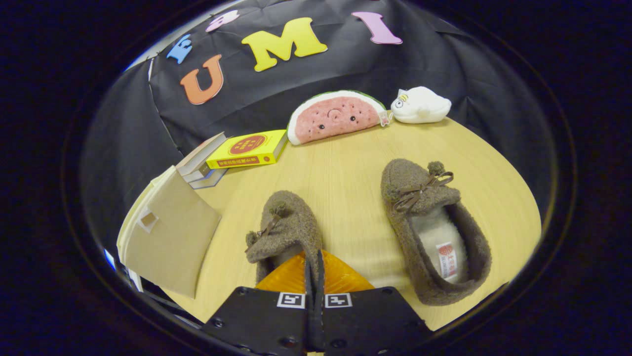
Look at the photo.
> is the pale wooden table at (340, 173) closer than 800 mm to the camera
Yes
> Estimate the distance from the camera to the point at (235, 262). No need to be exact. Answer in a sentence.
Its depth is about 218 mm.
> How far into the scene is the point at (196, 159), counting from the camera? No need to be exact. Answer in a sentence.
I'd estimate 460 mm.
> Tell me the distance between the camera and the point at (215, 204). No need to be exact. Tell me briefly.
Looks like 379 mm.
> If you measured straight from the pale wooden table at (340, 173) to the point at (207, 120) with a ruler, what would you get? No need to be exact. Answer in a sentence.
It's about 881 mm.
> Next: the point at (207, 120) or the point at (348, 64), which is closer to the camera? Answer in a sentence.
The point at (348, 64) is closest.
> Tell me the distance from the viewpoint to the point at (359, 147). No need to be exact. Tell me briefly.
Looks like 396 mm.
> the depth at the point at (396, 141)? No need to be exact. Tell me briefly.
372 mm, roughly.
